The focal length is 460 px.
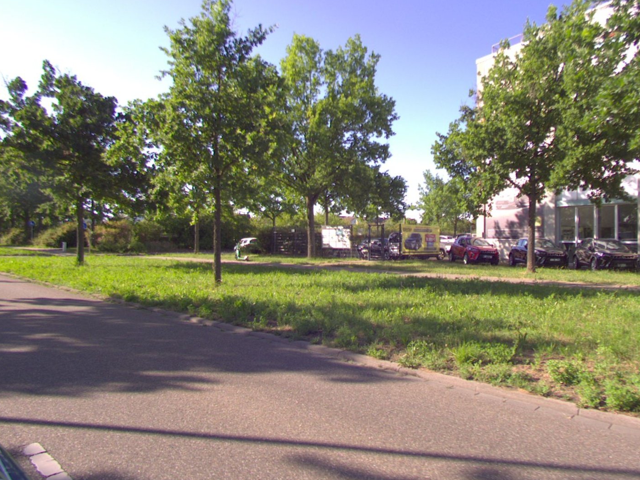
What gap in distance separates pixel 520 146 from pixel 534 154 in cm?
289

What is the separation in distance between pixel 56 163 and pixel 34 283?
540 centimetres

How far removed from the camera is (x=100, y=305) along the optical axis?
11.9 metres

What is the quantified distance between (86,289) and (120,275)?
5.00 metres

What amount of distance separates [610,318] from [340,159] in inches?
866

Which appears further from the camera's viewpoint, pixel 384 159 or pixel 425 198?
pixel 425 198

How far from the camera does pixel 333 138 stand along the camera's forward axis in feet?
76.4

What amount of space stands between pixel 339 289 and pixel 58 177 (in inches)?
670

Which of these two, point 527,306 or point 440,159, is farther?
point 440,159

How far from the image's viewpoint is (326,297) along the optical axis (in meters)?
11.7

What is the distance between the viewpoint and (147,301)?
1134 centimetres

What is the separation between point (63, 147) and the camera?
21.3 m

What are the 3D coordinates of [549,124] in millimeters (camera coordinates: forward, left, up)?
(15882, -8363, 4100)

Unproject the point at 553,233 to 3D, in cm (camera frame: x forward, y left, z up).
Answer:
(2516, -1337, 35)

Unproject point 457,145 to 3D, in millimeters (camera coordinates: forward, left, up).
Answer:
(19909, -6176, 4103)

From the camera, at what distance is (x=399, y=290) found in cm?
1235

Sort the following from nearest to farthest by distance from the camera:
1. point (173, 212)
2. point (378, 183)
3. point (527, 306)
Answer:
point (527, 306) → point (378, 183) → point (173, 212)

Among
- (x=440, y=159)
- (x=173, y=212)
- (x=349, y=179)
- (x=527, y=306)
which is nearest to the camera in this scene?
(x=527, y=306)

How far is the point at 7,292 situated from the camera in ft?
48.4

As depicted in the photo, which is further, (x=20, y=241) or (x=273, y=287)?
(x=20, y=241)

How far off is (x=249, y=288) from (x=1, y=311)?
6.06m

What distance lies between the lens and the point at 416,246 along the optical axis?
2677 centimetres

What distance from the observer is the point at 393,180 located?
2363 cm
